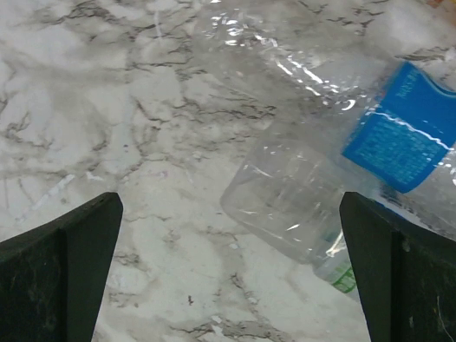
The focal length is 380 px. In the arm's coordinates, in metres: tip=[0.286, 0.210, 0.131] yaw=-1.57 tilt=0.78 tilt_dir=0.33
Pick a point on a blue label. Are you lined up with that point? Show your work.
Blue label: at (407, 133)
Where the gripper would land if it went straight down: (286, 155)
Offset right in the picture ≈ 0.070 m
Offset up in the picture ≈ 0.023 m
Picture right, in the arm's axes = (cos(yaw), sin(yaw)) = (cos(-1.57), sin(-1.57)) = (0.001, -1.000)
Picture up, in the arm's axes = (-sin(yaw), cos(yaw)) = (1.000, 0.001)
Move = offset right × picture right + offset up × picture up = 0.070 × (0.001, -1.000) + 0.023 × (1.000, 0.001) = (0.023, -0.070) m
New position = tip + move = (0.286, 0.210) + (0.023, -0.070) = (0.309, 0.140) m
Distance to move = √(0.023² + (-0.070)²) = 0.074 m
Lined up (within 0.02 m)? 0.074 ≥ 0.02, so no
